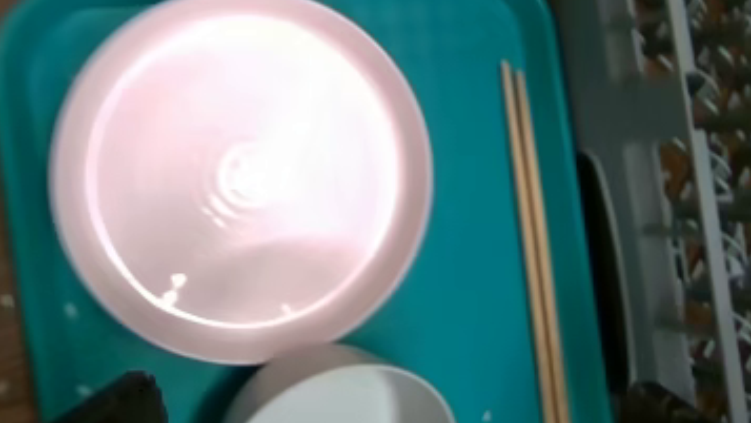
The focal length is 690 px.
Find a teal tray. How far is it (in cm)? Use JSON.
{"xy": [449, 9], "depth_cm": 40.5}
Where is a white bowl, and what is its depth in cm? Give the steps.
Position in the image: (245, 163)
Edge pixels: (51, 175), (430, 175)
Size in pixels = 430 - 51 = 379 px
Real size ≈ 18.9 cm
Distance from the camera = focal length × real size / size in pixels = 690 × 18.9 / 379 = 34.4 cm
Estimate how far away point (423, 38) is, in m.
0.399
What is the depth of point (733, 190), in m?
0.457
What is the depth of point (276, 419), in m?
0.343
